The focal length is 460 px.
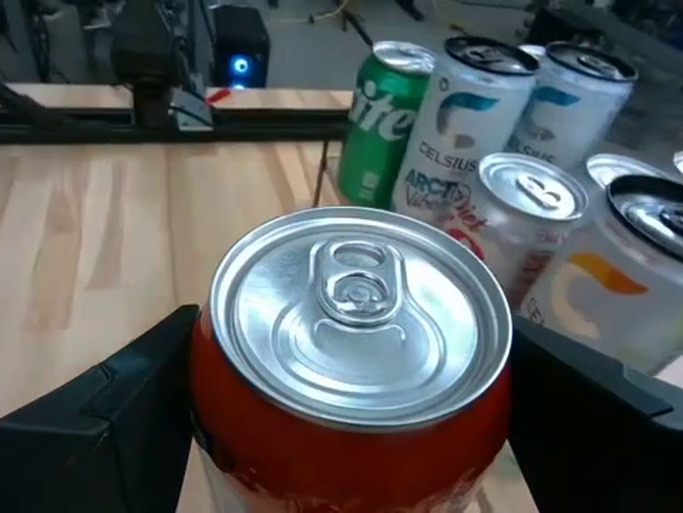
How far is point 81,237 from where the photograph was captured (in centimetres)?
51.4

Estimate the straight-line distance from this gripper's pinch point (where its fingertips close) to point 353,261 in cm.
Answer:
2.6

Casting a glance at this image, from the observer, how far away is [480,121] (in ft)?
0.855

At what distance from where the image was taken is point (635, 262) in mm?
157

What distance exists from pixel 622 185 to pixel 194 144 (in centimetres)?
62.8

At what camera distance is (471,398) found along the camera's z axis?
7.1 centimetres

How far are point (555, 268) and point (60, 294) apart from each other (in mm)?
455

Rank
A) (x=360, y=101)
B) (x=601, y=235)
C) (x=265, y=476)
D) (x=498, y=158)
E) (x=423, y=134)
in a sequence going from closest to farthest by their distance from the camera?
(x=265, y=476) → (x=601, y=235) → (x=498, y=158) → (x=423, y=134) → (x=360, y=101)

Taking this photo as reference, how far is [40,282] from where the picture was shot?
18.01 inches

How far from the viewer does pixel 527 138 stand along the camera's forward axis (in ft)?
0.997

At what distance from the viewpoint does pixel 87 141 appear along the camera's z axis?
0.642 metres

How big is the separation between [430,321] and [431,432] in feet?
0.064

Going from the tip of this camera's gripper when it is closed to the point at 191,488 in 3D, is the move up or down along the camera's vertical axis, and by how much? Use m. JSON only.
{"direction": "down", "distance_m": 0.160}

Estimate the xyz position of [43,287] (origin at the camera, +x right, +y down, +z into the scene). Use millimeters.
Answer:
(-305, 31, 454)

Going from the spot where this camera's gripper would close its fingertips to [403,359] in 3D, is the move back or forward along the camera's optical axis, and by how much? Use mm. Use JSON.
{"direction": "back", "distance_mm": 34}

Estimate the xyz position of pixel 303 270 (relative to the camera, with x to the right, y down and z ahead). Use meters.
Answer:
(-0.007, 0.003, 0.088)

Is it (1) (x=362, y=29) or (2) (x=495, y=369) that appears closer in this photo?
(2) (x=495, y=369)

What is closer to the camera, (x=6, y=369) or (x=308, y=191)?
(x=6, y=369)

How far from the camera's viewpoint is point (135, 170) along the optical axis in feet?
2.038

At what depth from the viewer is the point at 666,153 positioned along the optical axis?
281.7 centimetres

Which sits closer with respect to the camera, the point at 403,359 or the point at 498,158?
the point at 403,359

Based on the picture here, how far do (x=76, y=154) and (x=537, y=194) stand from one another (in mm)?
622

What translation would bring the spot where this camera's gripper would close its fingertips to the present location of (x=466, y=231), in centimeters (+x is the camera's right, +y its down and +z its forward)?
(5.8, -3.0, 12.5)

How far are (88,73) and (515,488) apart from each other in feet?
8.094

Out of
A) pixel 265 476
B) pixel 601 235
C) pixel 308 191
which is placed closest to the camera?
pixel 265 476

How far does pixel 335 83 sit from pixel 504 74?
283.3 centimetres

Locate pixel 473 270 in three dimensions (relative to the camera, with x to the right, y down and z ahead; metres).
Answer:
(0.026, 0.003, 0.093)
